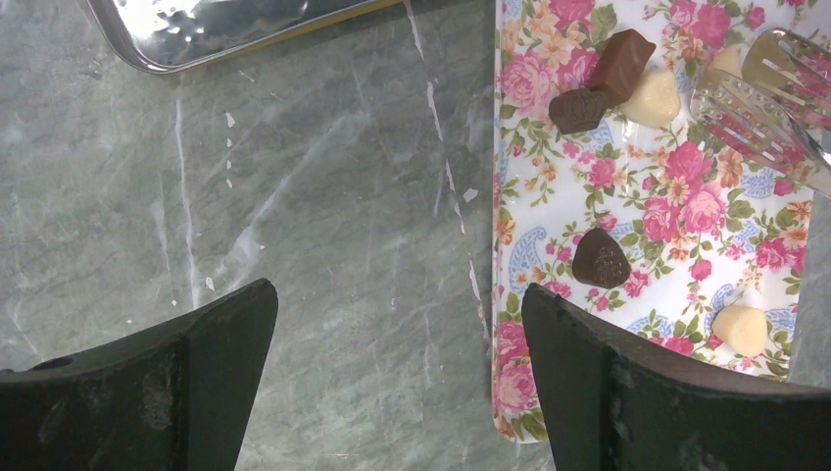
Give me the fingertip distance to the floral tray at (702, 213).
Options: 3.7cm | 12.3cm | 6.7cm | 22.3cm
22.3cm
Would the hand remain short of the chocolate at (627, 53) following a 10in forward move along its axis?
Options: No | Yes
No
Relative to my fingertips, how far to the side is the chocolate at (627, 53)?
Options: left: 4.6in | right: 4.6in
right: 4.6in
